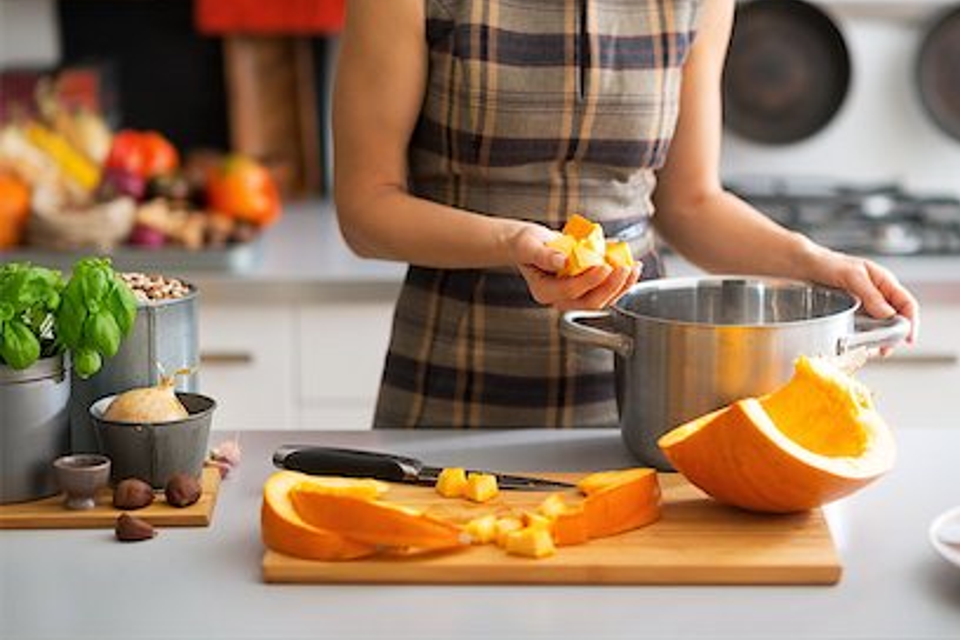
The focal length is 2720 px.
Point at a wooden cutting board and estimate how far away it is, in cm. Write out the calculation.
Position in the image: (615, 558)
Edges: (262, 563), (831, 540)
Span in the image = √((831 − 262)² + (563 − 540)²) = 569 px
True span ≈ 49.4 cm
Depth = focal length × true span / span in the image = 2720 × 49.4 / 569 = 236.1 cm
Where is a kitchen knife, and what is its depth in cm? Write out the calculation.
Position in the image: (384, 467)
Edges: (274, 455), (572, 485)
Span in the image = √((572 − 274)² + (485 − 455)²) = 300 px
True span ≈ 28.2 cm
Depth = focal length × true span / span in the image = 2720 × 28.2 / 300 = 255.7 cm
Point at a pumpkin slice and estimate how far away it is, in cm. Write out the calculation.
Position in the image: (787, 443)
Edges: (674, 464), (885, 424)
Span in the image = √((885 − 674)² + (464 − 424)²) = 215 px
True span ≈ 19.3 cm
Depth = focal length × true span / span in the image = 2720 × 19.3 / 215 = 244.2 cm
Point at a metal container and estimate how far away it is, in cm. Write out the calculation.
Position in the image: (716, 344)
Edges: (563, 335), (904, 318)
Span in the image = √((904 − 563)² + (335 − 318)²) = 341 px
True span ≈ 32.4 cm
Depth = focal length × true span / span in the image = 2720 × 32.4 / 341 = 258.4 cm
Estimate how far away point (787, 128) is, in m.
4.472
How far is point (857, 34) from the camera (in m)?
4.483
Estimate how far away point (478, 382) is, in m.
3.043
